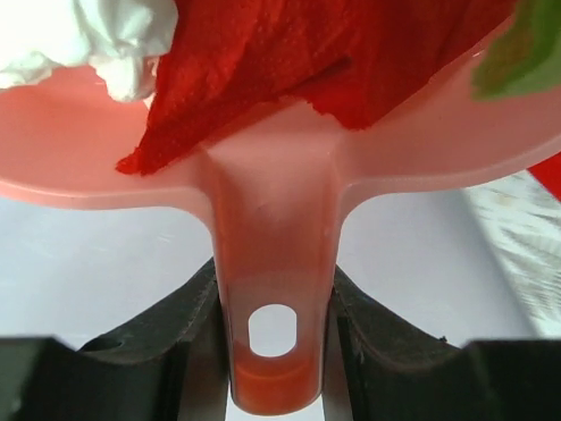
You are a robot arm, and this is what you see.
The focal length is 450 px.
Estimate, in the real 3D scene, the distance from the surface at (x=164, y=123) to the surface at (x=100, y=342).
Answer:
It comes to 1.5 in.
Quick check: how far is the surface at (x=298, y=92) from the surface at (x=30, y=195)?
Answer:
roughly 2.0 in
what depth is the surface at (x=100, y=342) at
Answer:
It's about 2.9 in away.
Tell me how much more distant the surface at (x=140, y=68) is than the surface at (x=500, y=364).
Answer:
Roughly 1.6 in farther from the camera.
What's the distance to the surface at (x=164, y=123) from the camera position?
Answer:
The camera is 3.2 in from the surface at (x=164, y=123).
Q: distance between the surface at (x=140, y=68) and the surface at (x=352, y=414)?
Answer:
~2.5 in
The surface at (x=30, y=195) — depth?
Answer:
About 3.1 in from the camera.
Depth estimate for the surface at (x=352, y=414), please.
Answer:
2.6 in.
